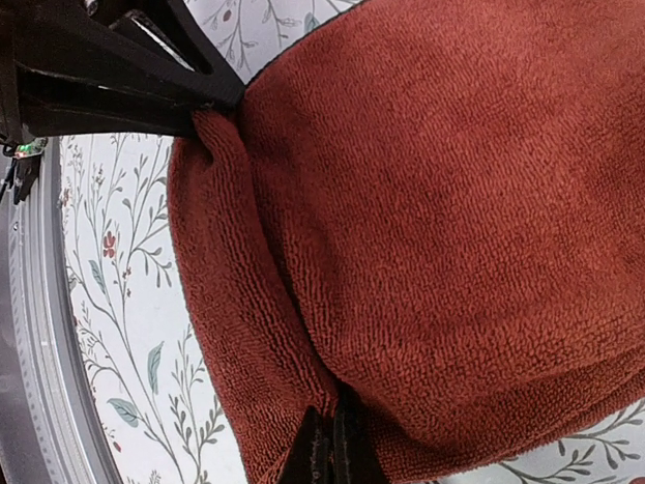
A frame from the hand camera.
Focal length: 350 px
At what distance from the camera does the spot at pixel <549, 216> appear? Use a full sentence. Measured from the camera, the spot at pixel <549, 216> is 7.1 cm away.
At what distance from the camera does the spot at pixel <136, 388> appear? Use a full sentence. Measured from the camera, the spot at pixel <136, 388> is 15.4 cm away.
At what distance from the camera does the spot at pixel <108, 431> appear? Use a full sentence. Measured from the camera, the spot at pixel <108, 431> is 16.7 cm away.
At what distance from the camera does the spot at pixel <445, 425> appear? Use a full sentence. Measured from the camera, the spot at pixel <445, 425> is 7.2 cm away.
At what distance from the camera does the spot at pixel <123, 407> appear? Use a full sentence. Measured from the camera, the spot at pixel <123, 407> is 15.9 cm away.
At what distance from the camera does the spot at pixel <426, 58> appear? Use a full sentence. Measured from the camera, the spot at pixel <426, 58> is 9.0 cm away.
